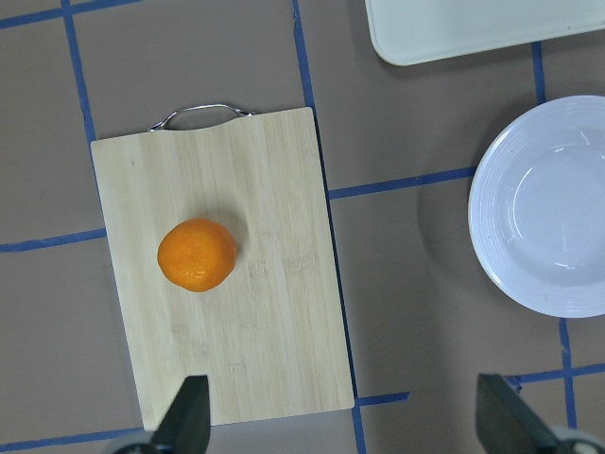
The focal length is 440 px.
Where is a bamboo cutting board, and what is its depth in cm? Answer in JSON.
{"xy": [263, 333], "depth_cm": 48.9}
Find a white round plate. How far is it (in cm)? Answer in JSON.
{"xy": [536, 202], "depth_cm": 46.9}
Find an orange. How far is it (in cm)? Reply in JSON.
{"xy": [198, 251], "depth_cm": 41.2}
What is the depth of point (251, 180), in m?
0.472
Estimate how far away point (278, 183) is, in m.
0.472
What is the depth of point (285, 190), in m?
0.473
